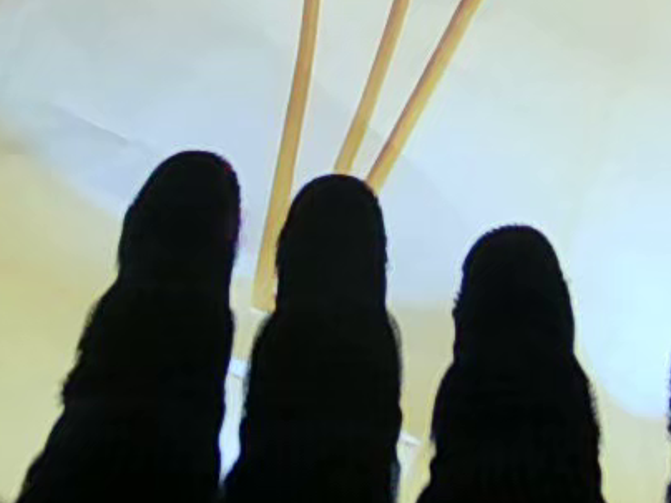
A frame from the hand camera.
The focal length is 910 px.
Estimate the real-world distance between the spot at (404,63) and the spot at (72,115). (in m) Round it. Estimated: 0.24 metres.
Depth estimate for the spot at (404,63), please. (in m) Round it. 0.61 metres, roughly.
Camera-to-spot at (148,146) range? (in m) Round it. Approximately 0.63 metres.
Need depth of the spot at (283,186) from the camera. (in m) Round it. Approximately 0.63 metres.
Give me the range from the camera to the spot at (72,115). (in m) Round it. About 0.63 metres from the camera.
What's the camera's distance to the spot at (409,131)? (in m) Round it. Somewhere near 0.61 metres.
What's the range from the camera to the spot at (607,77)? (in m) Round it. It's 0.57 metres away.
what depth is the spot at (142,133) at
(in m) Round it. Roughly 0.63 metres.
